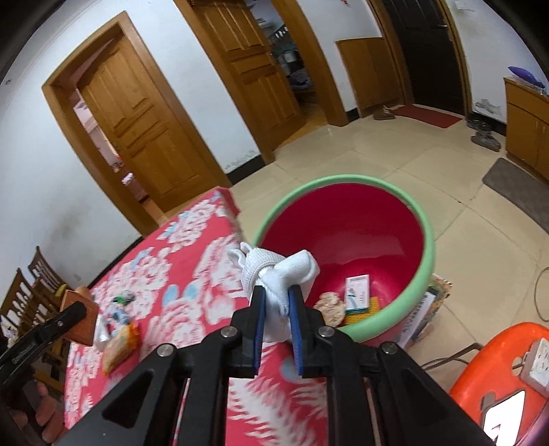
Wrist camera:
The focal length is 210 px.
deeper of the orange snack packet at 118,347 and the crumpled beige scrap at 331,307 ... crumpled beige scrap
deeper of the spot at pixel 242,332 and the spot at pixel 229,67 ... spot at pixel 229,67
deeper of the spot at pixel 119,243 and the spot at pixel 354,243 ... spot at pixel 119,243
